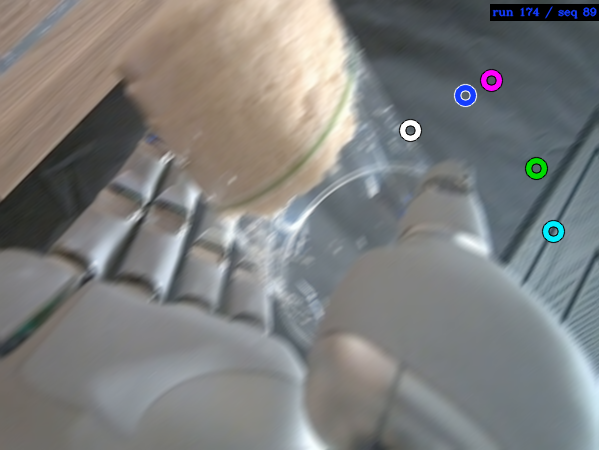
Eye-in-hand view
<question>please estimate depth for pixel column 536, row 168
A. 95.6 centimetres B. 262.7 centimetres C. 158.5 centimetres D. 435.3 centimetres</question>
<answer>A</answer>
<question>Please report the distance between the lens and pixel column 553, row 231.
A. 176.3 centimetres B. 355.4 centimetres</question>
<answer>A</answer>
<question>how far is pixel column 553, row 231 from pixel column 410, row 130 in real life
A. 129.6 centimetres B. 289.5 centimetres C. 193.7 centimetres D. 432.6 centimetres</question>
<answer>A</answer>
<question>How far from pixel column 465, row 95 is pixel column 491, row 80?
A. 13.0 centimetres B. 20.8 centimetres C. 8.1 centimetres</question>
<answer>C</answer>
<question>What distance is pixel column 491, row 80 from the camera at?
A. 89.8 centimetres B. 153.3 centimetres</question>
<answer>A</answer>
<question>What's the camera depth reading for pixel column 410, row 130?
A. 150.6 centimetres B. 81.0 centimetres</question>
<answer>B</answer>
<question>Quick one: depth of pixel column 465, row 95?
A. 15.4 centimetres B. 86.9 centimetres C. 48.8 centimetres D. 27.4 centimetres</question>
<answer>B</answer>
